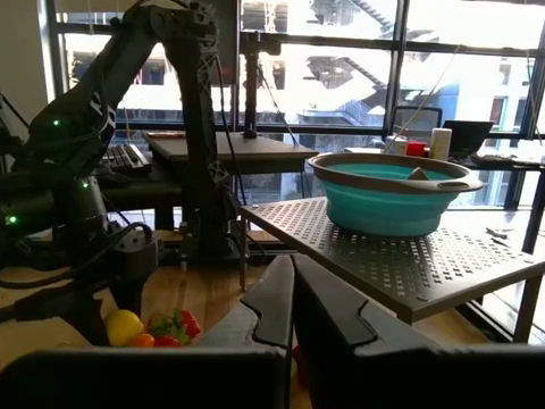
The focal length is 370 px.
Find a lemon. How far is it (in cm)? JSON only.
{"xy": [124, 325], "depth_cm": 42.0}
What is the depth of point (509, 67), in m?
3.371
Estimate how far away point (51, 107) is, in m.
0.394
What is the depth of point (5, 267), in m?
0.626
